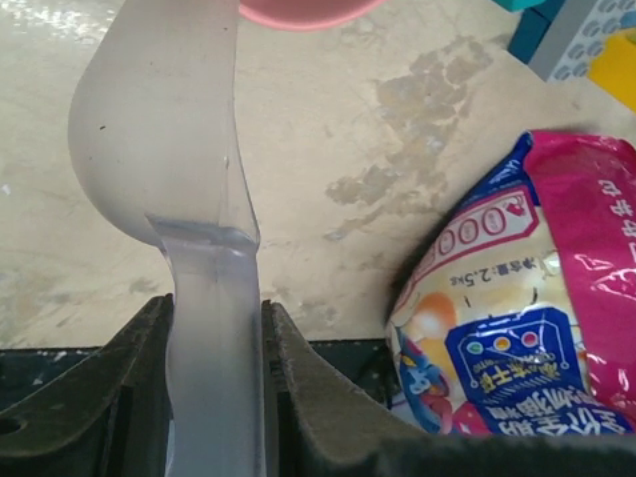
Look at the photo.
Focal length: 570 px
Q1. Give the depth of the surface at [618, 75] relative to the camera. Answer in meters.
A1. 0.375 meters.

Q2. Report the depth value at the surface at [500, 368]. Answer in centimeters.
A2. 44.0 centimeters.

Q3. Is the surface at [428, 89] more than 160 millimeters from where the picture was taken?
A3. Yes.

